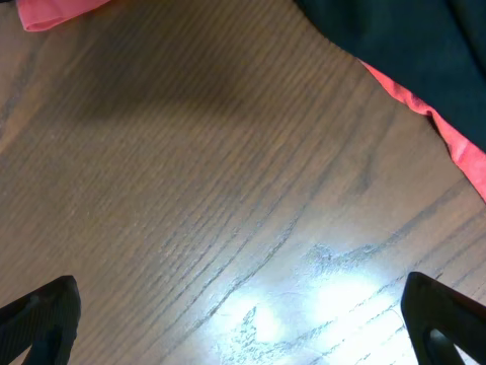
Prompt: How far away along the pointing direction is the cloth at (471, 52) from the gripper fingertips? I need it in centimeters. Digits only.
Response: 12.3

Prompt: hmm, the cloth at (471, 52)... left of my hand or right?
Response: right

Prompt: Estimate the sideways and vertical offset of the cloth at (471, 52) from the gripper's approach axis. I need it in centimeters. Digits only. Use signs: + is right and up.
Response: 12.9, 6.1

